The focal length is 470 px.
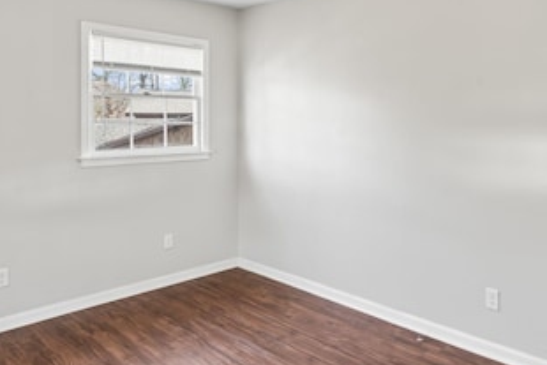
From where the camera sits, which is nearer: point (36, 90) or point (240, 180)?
point (36, 90)

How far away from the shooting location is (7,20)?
11.4 feet

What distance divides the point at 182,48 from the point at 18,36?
1.25 meters

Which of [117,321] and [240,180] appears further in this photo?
[240,180]

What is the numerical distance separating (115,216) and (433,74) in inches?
108

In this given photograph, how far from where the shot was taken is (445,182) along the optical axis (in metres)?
2.95

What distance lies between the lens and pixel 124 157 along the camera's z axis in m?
4.09

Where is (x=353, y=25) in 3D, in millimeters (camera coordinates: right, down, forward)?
(628, -1225, 3435)

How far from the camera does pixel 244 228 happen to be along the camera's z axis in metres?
4.79

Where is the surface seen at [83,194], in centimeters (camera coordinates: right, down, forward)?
(-139, 5, 396)

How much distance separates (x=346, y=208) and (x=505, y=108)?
153 centimetres

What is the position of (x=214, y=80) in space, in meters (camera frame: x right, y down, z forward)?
(-0.53, -1.00, 4.52)

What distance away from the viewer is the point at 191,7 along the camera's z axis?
14.0 feet

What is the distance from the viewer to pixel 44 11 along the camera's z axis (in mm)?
3604

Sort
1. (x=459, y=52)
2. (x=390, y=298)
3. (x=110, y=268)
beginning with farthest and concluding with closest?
(x=110, y=268) > (x=390, y=298) > (x=459, y=52)

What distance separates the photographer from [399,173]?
3258 millimetres

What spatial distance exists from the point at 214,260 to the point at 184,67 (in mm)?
1817

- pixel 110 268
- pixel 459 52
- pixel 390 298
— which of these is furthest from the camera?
pixel 110 268

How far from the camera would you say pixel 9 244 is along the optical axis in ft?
12.1

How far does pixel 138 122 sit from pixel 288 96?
1284mm

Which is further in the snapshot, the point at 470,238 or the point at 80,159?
the point at 80,159

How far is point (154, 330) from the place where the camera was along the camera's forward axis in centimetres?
357

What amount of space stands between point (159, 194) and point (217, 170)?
0.59 m
